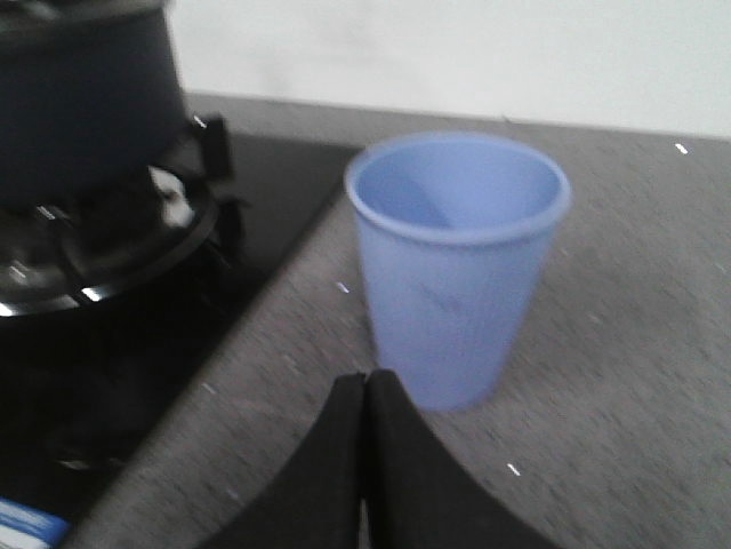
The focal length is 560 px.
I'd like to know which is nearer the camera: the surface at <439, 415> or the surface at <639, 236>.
the surface at <439, 415>

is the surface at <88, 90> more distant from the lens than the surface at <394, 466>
yes

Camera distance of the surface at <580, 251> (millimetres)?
361 millimeters

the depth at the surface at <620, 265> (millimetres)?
348 millimeters

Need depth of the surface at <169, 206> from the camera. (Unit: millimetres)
376 millimeters

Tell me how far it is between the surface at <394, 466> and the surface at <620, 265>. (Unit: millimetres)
311 millimeters

